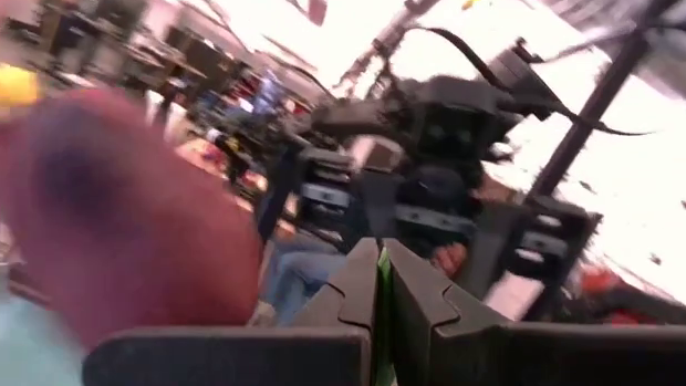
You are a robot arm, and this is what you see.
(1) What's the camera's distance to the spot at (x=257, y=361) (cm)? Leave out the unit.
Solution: 3.5
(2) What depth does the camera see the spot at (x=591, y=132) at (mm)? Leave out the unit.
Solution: 536
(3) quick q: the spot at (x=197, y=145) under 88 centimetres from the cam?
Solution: no
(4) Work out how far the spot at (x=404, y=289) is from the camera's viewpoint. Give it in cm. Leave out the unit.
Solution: 7.6
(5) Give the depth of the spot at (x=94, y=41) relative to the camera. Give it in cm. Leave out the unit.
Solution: 489.0
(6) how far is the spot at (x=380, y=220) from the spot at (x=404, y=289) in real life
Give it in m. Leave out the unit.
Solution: 0.145
